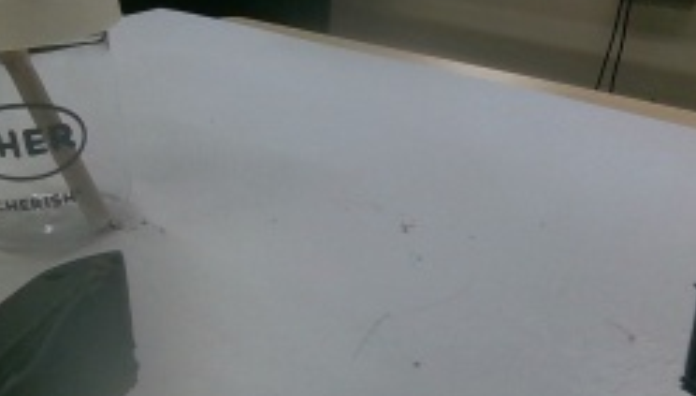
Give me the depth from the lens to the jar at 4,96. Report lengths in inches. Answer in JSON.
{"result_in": 8.6}
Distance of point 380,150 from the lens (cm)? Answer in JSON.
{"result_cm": 34.9}
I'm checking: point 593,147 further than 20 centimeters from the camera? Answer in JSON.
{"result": true}
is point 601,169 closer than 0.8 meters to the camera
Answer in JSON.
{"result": true}
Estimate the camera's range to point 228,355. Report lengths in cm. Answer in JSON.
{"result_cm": 19.9}
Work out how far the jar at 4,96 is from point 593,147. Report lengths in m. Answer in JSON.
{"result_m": 0.300}
